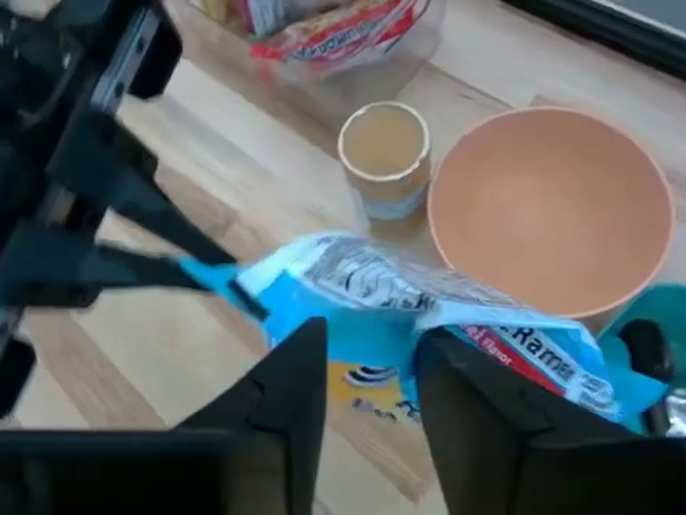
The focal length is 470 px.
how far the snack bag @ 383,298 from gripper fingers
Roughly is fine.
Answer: 0.01 m
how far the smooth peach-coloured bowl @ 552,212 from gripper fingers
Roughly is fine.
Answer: 0.30 m
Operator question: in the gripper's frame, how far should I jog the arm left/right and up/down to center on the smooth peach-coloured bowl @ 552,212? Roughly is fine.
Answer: 0.16 m to the right; 0.04 m down
